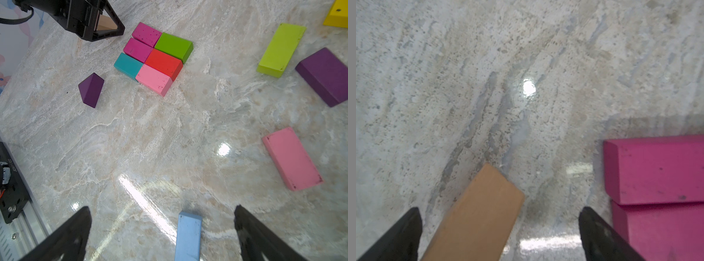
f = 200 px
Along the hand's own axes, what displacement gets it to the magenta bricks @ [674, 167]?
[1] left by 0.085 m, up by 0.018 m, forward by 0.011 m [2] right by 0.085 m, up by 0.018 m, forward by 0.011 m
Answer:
[2] right by 0.085 m, up by 0.018 m, forward by 0.011 m
